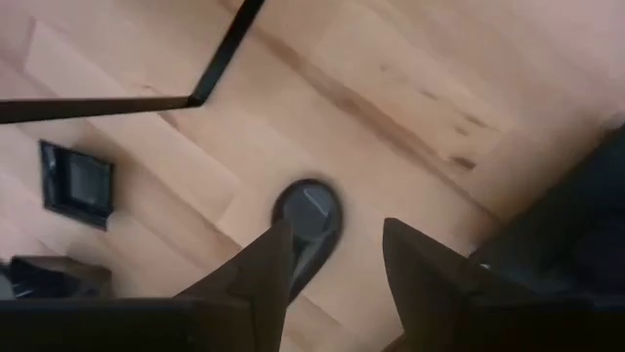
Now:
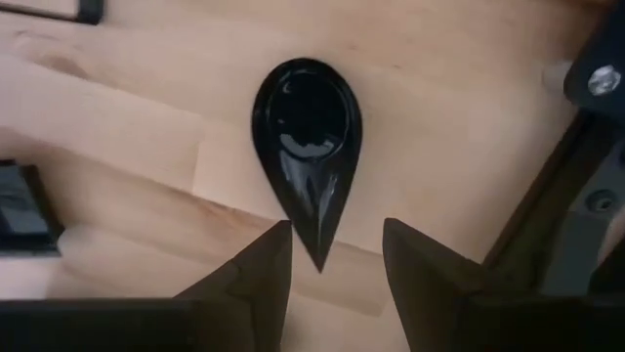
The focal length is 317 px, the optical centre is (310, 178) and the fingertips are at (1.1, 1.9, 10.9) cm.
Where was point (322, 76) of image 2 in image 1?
[329, 198]
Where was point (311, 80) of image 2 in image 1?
[320, 195]
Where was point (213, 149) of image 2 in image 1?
[242, 203]
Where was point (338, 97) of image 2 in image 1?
[331, 211]
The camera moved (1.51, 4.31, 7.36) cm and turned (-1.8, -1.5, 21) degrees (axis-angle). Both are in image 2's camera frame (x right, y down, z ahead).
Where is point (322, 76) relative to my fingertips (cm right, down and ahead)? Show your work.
In image 1: (329, 198)
Lens distortion: small
Corrected for the turn = (329, 198) rotated by (1.8, 1.5, -21) degrees = (341, 179)
Shift in y = 179 - 76 = 103 px
Pixels from centre = 179 - 178 = 1 px
Depth = (focal length * move down - pixels from centre * move ahead) / shift = (317 * 4.31 - 1 * 7.36) / 103 = (1366.27 - 7.36) / 103 = 1358.91 / 103 = 13.2 cm
Right of the camera = (x - centre x) * depth / focal length = (322 - 310) * 13.2 / 317 = 0.5 cm
Down from the camera = (y - centre y) * depth / focal length = (76 - 178) * 13.2 / 317 = -4.2 cm
From the fingertips = (right, down, depth) - fingertips = (0.5, -4.2, 13.2) - (1.1, 1.9, 10.9) = (-0.6, -6.1, 2.3) cm
Is that point where the fingertips would close? no
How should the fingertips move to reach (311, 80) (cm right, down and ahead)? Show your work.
In image 1: (320, 195)
Lens distortion: small
Corrected for the turn = (320, 195) rotated by (1.8, 1.5, -21) degrees = (332, 179)
Shift in y = 179 - 80 = 99 px
Pixels from centre = 179 - 178 = 1 px
Depth = (focal length * move down - pixels from centre * move ahead) / shift = (317 * 4.31 - 1 * 7.36) / 99 = (1366.27 - 7.36) / 99 = 1358.91 / 99 = 13.7 cm
Right of the camera = (x - centre x) * depth / focal length = (311 - 310) * 13.7 / 317 = 0.0 cm
Down from the camera = (y - centre y) * depth / focal length = (80 - 178) * 13.7 / 317 = -4.2 cm
From the fingertips = (right, down, depth) - fingertips = (0.0, -4.2, 13.7) - (1.1, 1.9, 10.9) = (-1.1, -6.1, 2.8) cm
Is that point where the fingertips would close? no
